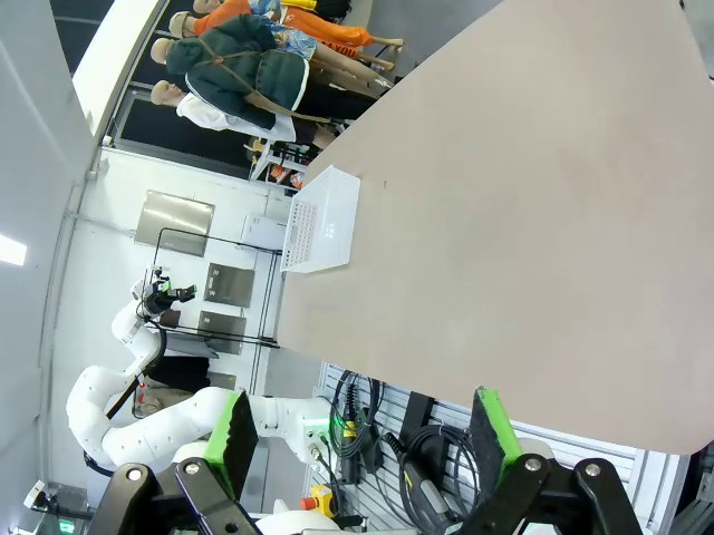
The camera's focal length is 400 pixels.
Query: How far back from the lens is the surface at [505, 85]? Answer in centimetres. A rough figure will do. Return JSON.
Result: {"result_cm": 48}
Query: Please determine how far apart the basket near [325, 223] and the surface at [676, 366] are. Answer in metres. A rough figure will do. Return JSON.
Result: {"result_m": 0.87}
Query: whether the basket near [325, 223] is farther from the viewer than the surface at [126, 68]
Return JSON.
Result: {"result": false}
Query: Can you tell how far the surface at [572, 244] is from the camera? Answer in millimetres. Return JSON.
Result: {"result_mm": 362}
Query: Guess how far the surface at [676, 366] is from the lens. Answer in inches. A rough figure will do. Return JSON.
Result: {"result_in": 10}
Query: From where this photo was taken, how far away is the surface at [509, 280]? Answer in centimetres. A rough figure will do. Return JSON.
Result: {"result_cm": 43}
